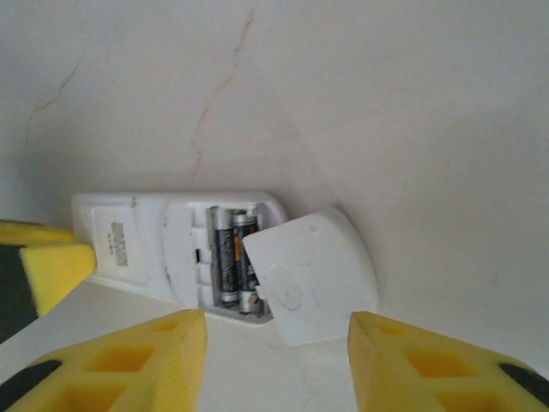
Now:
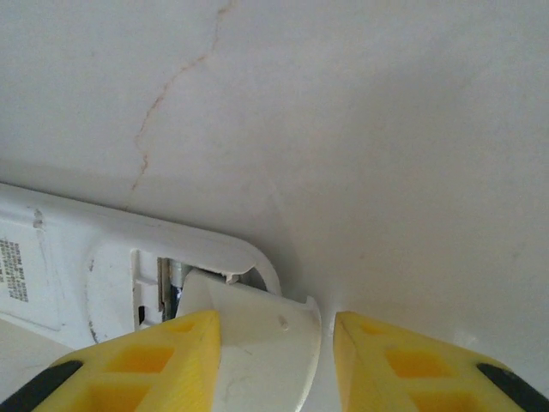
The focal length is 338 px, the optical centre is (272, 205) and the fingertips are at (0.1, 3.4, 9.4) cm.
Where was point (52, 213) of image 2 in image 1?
[141, 195]
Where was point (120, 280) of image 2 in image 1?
[183, 230]
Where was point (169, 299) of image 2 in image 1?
[215, 241]
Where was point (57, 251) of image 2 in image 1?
[146, 219]
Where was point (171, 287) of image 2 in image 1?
[215, 232]
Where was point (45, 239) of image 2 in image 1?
[137, 215]
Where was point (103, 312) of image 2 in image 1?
[173, 258]
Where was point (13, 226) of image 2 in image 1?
[119, 210]
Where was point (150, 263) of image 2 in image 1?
[201, 214]
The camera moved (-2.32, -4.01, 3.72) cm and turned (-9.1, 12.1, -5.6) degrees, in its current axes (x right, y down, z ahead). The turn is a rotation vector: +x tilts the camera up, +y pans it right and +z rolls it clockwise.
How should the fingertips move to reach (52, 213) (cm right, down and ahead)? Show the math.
In image 1: (141, 195)
Lens distortion: small
Corrected for the turn = (141, 195) rotated by (9.1, -12.1, 5.6) degrees = (51, 118)
Disparity in y = 118 − 213 = -95 px
Pixels from centre = 118 − 205 = -87 px
Depth = (focal length × move down − pixels from centre × move ahead) ÷ disparity = (338 × (-4.01) − (-87) × 3.72) ÷ (-95) = (-1355.38 − (-323.64)) ÷ (-95) = -1031.74 ÷ (-95) = 10.9 cm
Right of the camera = (x − centre x) × depth ÷ focal length = (52 − 272) × 10.9 ÷ 338 = -7.1 cm
Down from the camera = (y − centre y) × depth ÷ focal length = (213 − 205) × 10.9 ÷ 338 = 0.3 cm
From the fingertips = (right, down, depth) − fingertips = (-7.1, 0.3, 10.9) − (0.1, 3.4, 9.4) = (-7.2, -3.1, 1.5) cm
Between the fingers? no
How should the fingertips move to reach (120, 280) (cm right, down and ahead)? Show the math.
In image 1: (183, 230)
Lens distortion: small
Corrected for the turn = (183, 230) rotated by (9.1, -12.1, 5.6) degrees = (101, 163)
Disparity in y = 163 − 280 = -117 px
Pixels from centre = 163 − 205 = -42 px
Depth = (focal length × move down − pixels from centre × move ahead) ÷ disparity = (338 × (-4.01) − (-42) × 3.72) ÷ (-117) = (-1355.38 − (-156.24)) ÷ (-117) = -1199.14 ÷ (-117) = 10.2 cm
Right of the camera = (x − centre x) × depth ÷ focal length = (120 − 272) × 10.2 ÷ 338 = -4.6 cm
Down from the camera = (y − centre y) × depth ÷ focal length = (280 − 205) × 10.2 ÷ 338 = 2.3 cm
From the fingertips = (right, down, depth) − fingertips = (-4.6, 2.3, 10.2) − (0.1, 3.4, 9.4) = (-4.7, -1.1, 0.8) cm
Between the fingers? maybe
